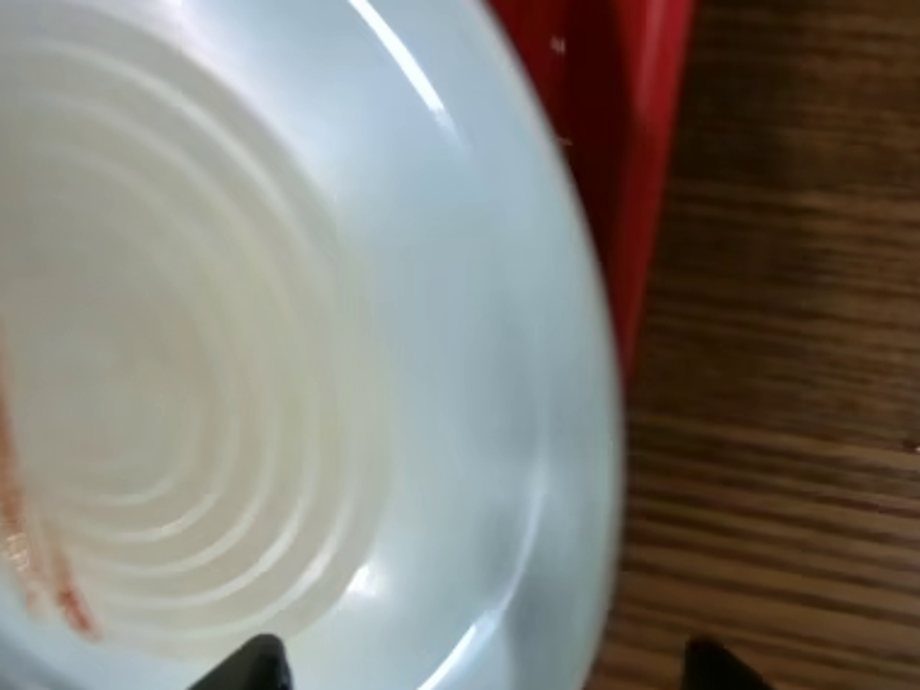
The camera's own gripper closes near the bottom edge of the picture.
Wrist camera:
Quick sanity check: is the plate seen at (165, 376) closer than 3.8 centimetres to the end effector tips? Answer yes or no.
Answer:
no
